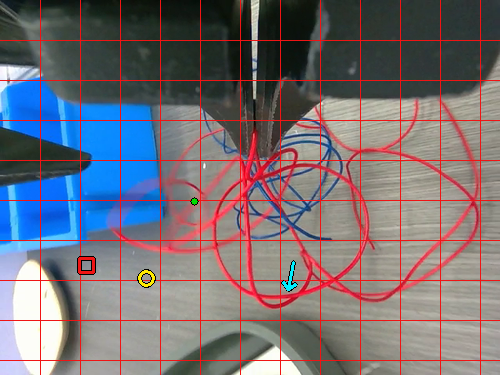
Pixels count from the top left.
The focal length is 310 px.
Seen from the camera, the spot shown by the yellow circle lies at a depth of 15.6 in.
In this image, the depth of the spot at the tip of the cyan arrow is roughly 10.9 in.
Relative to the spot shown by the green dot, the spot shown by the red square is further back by 5.5 in.
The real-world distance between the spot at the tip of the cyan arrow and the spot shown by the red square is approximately 14.2 in.
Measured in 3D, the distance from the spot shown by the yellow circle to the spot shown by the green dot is 5.3 in.
